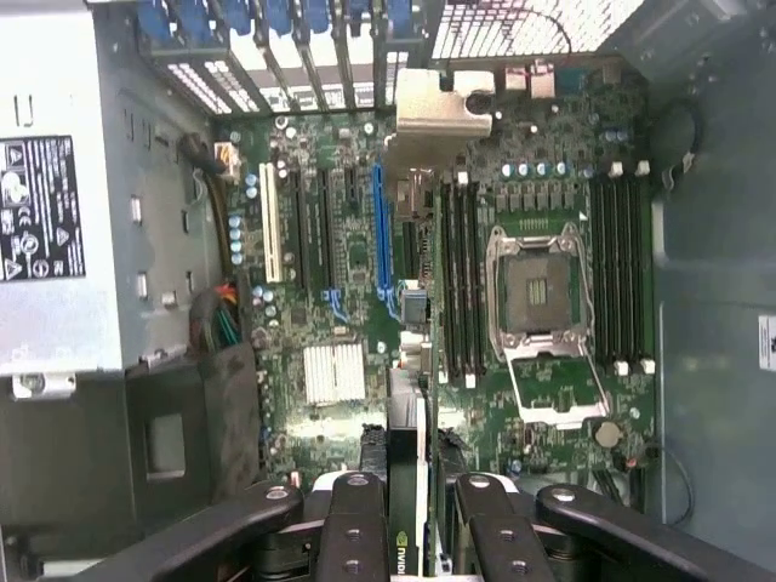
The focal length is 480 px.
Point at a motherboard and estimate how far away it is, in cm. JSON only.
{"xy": [524, 273], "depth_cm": 36.2}
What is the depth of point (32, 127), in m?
0.21
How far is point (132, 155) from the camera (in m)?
0.24
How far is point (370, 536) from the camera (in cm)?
8.2
